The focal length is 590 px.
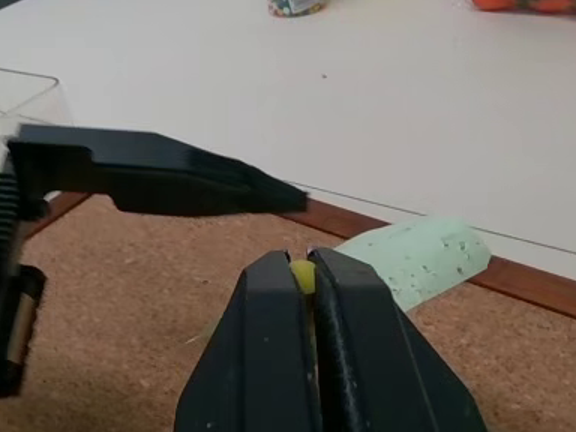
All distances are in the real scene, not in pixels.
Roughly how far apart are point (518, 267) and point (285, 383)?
203 mm

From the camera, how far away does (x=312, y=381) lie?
6.5 centimetres

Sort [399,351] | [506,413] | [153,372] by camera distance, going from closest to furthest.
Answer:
1. [399,351]
2. [506,413]
3. [153,372]

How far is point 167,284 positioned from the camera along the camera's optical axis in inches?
10.38

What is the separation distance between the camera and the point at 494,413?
0.642ft

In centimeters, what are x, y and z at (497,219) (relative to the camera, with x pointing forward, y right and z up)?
(29.2, 10.0, -0.2)

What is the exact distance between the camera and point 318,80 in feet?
1.466

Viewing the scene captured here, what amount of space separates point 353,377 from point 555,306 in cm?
18.6

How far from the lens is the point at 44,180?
15.1 cm

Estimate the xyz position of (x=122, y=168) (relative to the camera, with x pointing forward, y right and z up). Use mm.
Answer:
(145, -42, 12)

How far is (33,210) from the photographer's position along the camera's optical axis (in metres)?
0.152

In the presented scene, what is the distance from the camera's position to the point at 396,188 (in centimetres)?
32.2

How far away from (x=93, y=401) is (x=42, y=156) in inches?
4.28

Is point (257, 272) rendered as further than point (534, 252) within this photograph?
No

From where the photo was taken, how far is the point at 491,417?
194mm

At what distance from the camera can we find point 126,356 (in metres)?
0.231

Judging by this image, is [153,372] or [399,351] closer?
[399,351]

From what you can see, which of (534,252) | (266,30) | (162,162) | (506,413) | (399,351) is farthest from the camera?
(266,30)

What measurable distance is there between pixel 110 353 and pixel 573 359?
0.172 m

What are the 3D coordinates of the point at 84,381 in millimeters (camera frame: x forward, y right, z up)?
(222, -79, -64)

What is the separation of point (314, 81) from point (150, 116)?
125 mm

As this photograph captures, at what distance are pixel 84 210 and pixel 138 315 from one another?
0.325ft

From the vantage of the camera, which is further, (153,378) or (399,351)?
(153,378)
